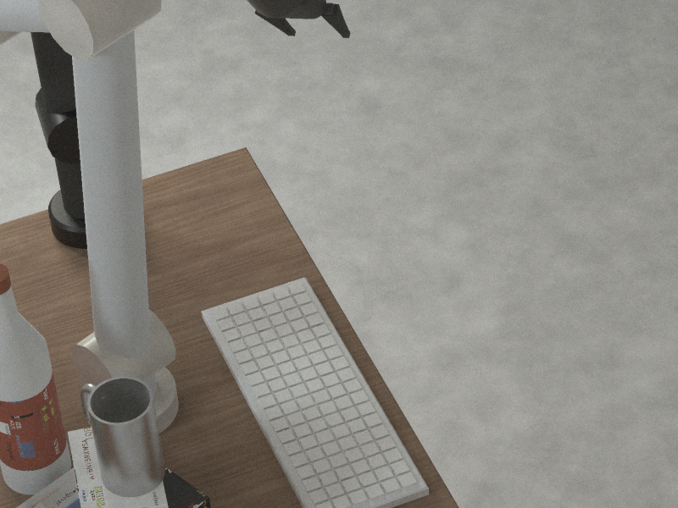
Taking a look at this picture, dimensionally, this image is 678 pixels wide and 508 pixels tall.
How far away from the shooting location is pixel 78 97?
2335mm

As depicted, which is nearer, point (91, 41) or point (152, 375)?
point (91, 41)

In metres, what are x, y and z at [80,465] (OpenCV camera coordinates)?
(-0.264, 0.216, 2.481)

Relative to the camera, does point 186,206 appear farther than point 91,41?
Yes

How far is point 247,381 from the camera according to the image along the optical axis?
272.3 centimetres

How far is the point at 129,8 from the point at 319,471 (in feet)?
2.038

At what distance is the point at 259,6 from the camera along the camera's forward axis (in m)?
2.697

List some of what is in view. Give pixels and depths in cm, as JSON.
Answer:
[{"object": "keyboard", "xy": [313, 400], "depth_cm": 269.5}]

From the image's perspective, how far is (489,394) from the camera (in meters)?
3.540

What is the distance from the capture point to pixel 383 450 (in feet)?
8.638

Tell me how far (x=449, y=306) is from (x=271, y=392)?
99.8cm

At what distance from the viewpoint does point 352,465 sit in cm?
262.0

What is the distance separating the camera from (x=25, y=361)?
2509 millimetres

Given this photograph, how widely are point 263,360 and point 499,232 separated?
110.7 cm

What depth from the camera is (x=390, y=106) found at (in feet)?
13.182

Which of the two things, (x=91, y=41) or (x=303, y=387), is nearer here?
(x=91, y=41)

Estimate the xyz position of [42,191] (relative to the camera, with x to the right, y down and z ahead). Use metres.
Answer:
(-0.478, -0.101, 3.917)

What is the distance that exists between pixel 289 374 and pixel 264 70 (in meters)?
1.453
